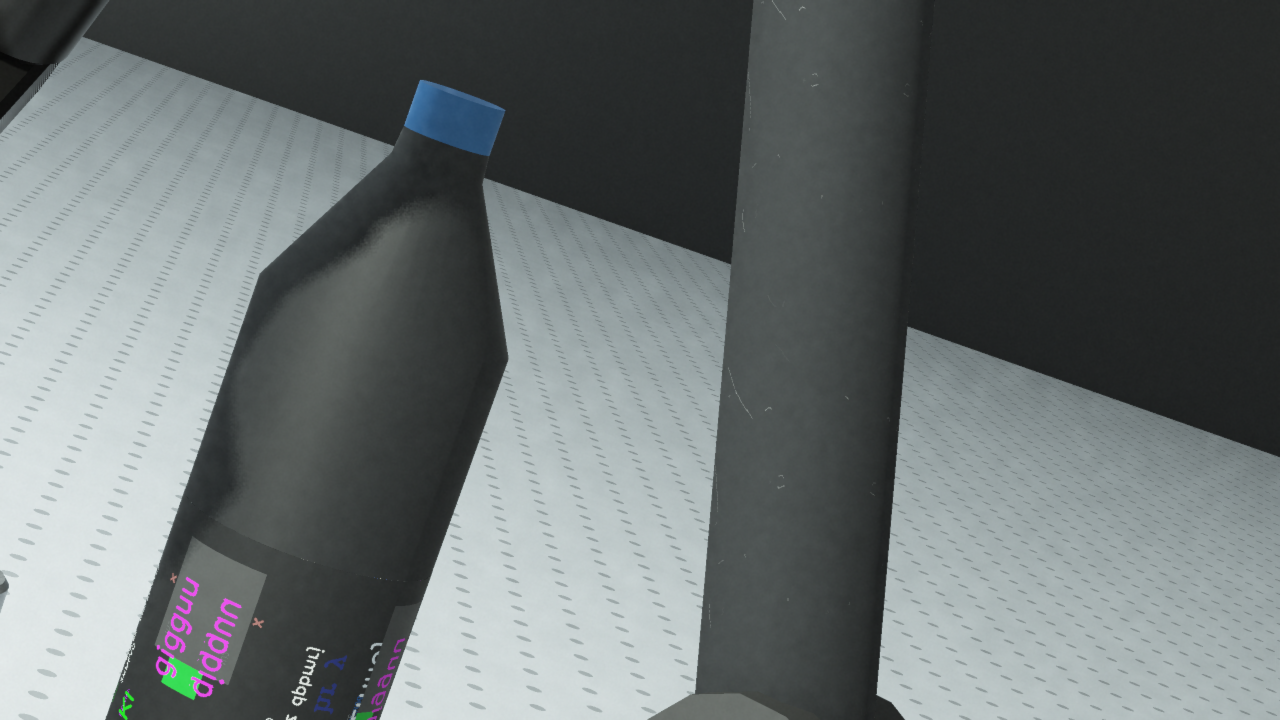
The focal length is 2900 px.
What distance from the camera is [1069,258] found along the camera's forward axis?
4.438 m

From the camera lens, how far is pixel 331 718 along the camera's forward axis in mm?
955

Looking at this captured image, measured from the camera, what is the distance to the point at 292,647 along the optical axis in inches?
37.08

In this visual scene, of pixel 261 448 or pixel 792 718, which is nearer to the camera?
pixel 792 718

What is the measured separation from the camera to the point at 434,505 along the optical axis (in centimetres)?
95.5

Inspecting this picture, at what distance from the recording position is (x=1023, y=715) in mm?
1897

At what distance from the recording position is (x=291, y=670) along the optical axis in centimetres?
94.3

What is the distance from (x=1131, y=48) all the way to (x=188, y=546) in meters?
3.593

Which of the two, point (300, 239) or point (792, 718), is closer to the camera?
point (792, 718)

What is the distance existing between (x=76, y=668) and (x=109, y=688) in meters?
0.021

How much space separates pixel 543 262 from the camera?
3.503 metres

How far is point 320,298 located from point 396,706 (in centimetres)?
49.6

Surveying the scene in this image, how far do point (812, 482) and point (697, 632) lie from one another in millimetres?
1100

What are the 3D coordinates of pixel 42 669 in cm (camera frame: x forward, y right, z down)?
(125.2, -25.8, 13.4)

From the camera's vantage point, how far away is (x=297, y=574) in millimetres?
938

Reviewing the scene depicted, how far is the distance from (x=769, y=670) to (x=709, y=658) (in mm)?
18

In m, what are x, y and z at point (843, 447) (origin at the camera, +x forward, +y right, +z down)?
(0.700, 0.049, 0.021)

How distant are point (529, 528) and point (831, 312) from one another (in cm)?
123.0

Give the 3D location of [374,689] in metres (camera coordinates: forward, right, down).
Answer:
(0.967, -0.089, 0.110)

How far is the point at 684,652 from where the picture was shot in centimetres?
172.4
